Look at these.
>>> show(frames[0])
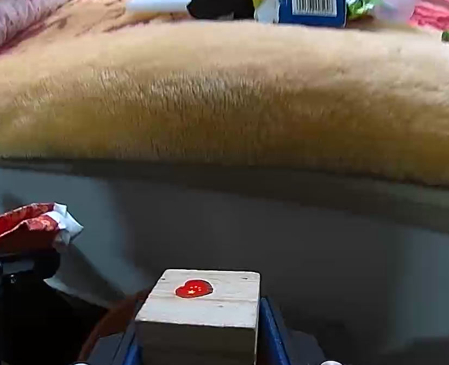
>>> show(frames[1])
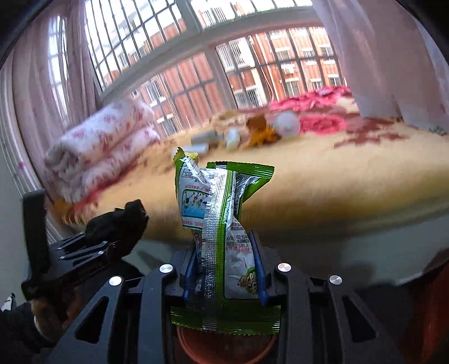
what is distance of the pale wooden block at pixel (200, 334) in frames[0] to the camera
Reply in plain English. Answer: From the look of it, the pale wooden block at pixel (200, 334) in frames[0] is 8.8cm from the camera.
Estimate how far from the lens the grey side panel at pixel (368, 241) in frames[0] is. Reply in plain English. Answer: The camera sees the grey side panel at pixel (368, 241) in frames[0] at a depth of 22.6cm.
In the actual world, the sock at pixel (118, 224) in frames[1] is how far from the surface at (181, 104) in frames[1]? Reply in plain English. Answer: The segment joining the sock at pixel (118, 224) in frames[1] and the surface at (181, 104) in frames[1] has a length of 99.0cm.
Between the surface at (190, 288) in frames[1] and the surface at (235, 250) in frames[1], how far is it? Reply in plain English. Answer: The actual distance between the surface at (235, 250) in frames[1] and the surface at (190, 288) in frames[1] is close to 3.2cm.
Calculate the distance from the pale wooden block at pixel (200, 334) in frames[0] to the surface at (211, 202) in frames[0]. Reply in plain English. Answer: The pale wooden block at pixel (200, 334) in frames[0] and the surface at (211, 202) in frames[0] sit about 16.9cm from each other.
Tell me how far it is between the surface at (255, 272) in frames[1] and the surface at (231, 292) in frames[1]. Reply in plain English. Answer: Measured point to point, the surface at (255, 272) in frames[1] and the surface at (231, 292) in frames[1] are 1.7cm apart.
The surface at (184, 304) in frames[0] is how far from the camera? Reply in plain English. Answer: Measured from the camera, the surface at (184, 304) in frames[0] is 9.8cm away.
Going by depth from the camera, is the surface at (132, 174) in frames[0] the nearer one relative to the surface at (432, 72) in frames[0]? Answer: No
